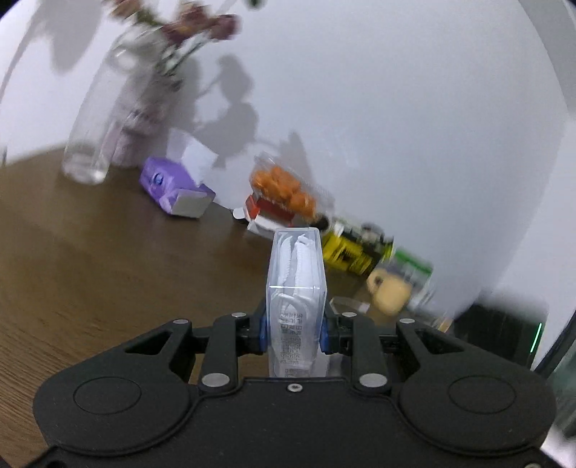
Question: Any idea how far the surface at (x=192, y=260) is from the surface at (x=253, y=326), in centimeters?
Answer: About 31.0 cm

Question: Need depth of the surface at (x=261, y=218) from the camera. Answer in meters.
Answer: About 0.651 m

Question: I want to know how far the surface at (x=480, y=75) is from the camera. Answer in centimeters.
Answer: About 69.2 cm

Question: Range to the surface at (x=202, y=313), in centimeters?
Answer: About 29.1 cm

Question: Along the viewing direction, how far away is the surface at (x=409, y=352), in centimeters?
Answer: About 7.3 cm

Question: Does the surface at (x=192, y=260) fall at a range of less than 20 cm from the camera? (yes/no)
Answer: No

